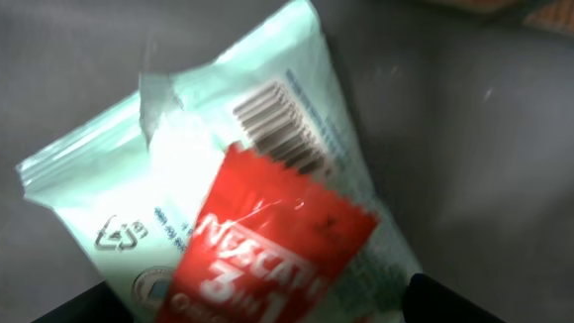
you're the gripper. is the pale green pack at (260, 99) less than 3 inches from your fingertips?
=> Yes
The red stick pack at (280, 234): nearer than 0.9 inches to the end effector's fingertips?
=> No
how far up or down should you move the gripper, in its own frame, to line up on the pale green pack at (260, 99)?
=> 2.2 inches up
